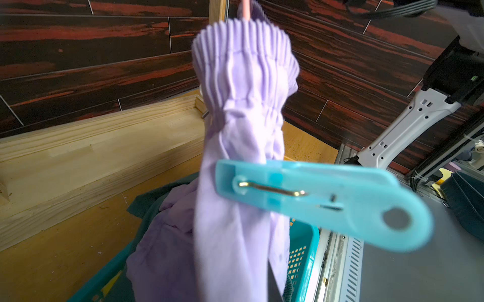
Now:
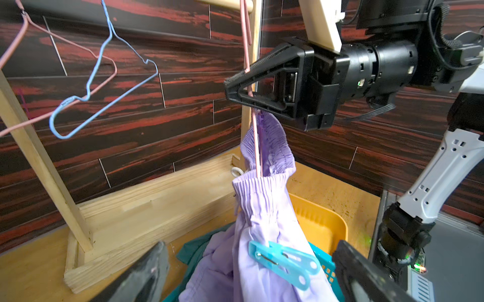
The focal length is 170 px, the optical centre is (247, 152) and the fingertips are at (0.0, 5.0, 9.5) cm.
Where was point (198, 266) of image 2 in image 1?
[153, 221]
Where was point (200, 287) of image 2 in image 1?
[156, 245]
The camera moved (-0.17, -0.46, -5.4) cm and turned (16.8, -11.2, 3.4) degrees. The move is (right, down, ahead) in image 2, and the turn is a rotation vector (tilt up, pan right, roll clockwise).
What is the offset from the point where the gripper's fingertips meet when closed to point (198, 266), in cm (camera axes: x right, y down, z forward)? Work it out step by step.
Same point in image 1: (153, 221)
Lens distortion: small, but non-square pixels can throw off triangulation
Depth by eye ~ 25.9 cm
Right of the camera ~ -7.6 cm
Down from the camera ~ 16.3 cm
From the fingertips = (right, down, depth) - fingertips = (-7.6, 16.3, 25.9) - (0.0, 5.0, 9.5) = (-7.6, 11.3, 16.4) cm
Would closing now pinch that exact spot? no
